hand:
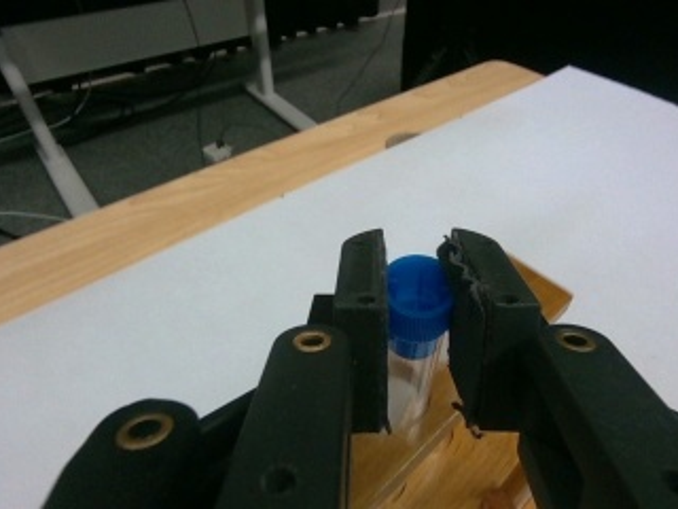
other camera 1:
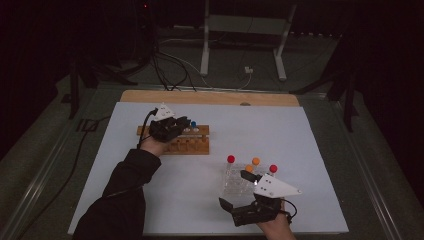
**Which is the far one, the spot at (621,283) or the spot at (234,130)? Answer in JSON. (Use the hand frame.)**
{"result": "spot at (234,130)"}

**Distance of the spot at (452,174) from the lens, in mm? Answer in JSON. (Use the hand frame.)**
{"result_mm": 359}

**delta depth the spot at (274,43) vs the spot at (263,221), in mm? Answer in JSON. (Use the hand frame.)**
{"result_mm": 1862}

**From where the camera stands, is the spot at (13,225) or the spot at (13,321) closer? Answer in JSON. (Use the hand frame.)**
{"result": "spot at (13,321)"}

